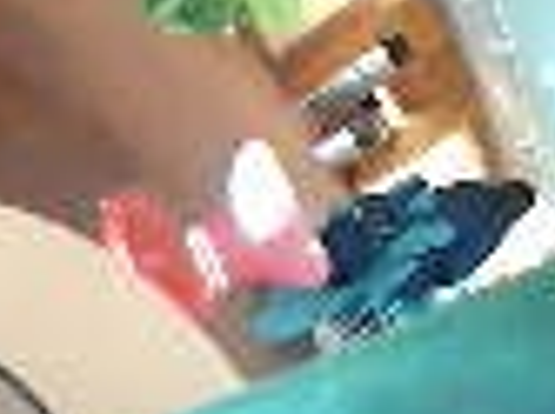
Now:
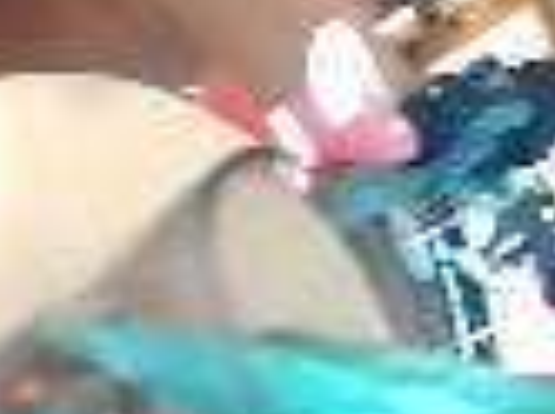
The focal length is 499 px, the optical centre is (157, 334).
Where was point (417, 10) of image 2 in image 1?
[356, 132]
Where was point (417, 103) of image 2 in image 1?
[343, 223]
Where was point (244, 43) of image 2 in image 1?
[174, 159]
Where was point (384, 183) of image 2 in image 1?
[306, 302]
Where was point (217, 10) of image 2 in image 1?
[155, 125]
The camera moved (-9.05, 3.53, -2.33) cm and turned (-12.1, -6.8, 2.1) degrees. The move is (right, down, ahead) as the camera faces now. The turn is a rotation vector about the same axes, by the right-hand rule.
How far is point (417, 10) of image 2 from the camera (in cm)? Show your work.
In image 1: (356, 132)
Lens distortion: too large to triangulate
Depth ≈ 513.0 cm
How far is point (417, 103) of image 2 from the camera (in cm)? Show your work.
In image 1: (343, 223)
Lens distortion: too large to triangulate
Depth ≈ 220.7 cm
